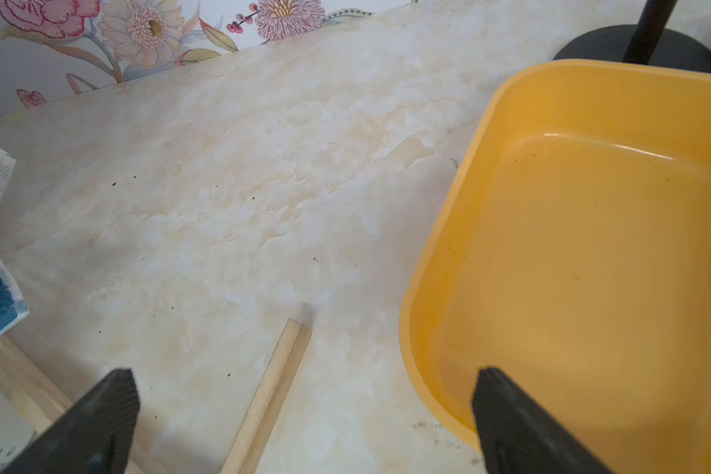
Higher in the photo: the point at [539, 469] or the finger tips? the finger tips
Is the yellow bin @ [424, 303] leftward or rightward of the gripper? right
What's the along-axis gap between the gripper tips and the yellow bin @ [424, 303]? around 11.1 cm
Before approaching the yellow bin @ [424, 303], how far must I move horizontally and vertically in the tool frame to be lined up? 7.2 cm to the right; 7.4 cm down
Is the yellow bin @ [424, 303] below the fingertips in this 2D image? no
